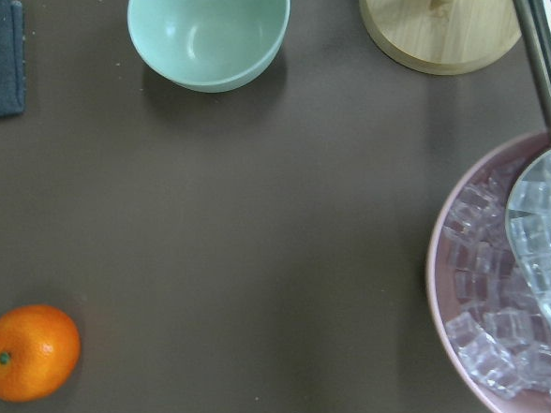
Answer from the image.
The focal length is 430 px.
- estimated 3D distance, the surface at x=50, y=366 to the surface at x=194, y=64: 11.1 inches
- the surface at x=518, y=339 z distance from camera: 11.6 inches
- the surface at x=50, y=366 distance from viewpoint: 13.0 inches
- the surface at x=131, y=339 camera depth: 14.7 inches
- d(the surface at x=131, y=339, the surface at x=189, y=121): 7.9 inches
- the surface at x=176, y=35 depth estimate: 15.7 inches
